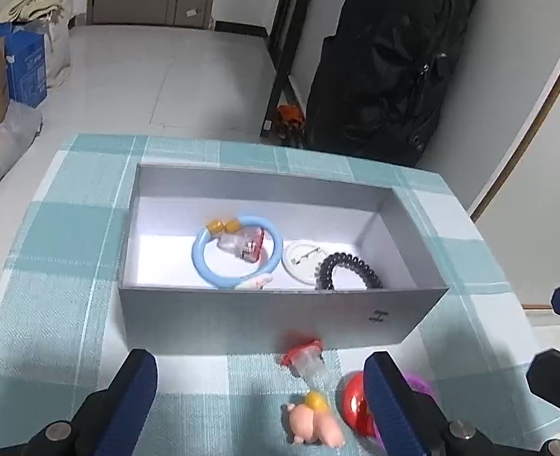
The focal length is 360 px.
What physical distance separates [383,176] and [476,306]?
0.18 m

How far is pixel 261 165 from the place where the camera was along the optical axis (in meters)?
0.36

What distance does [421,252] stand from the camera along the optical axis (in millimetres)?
225

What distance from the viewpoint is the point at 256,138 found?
4.017 ft

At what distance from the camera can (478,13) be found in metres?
0.45

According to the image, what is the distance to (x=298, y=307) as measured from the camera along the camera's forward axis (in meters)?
0.18

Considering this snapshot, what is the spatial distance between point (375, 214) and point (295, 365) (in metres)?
0.14

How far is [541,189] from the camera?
476 mm

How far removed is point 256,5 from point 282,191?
2369 mm

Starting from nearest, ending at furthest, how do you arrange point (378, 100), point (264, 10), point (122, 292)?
point (122, 292) < point (378, 100) < point (264, 10)

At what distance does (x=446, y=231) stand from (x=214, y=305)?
28.1 centimetres

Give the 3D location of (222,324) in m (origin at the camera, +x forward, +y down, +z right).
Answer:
(0.175, 0.048, -0.029)

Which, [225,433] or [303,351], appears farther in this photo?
[303,351]

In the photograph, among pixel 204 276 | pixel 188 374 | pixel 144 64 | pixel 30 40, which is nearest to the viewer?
pixel 188 374

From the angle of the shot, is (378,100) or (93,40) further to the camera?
(93,40)

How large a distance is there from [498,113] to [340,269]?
0.37m

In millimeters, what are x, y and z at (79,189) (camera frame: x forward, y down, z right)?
(267, -36, -164)

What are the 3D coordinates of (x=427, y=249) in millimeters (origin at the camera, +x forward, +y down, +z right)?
(221, 12, 95)

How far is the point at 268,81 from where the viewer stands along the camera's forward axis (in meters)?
1.66

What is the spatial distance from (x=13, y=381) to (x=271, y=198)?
0.660 ft

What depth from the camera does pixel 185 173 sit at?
0.730ft

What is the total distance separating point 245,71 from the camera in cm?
170.2

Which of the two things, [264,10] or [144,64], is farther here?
[264,10]
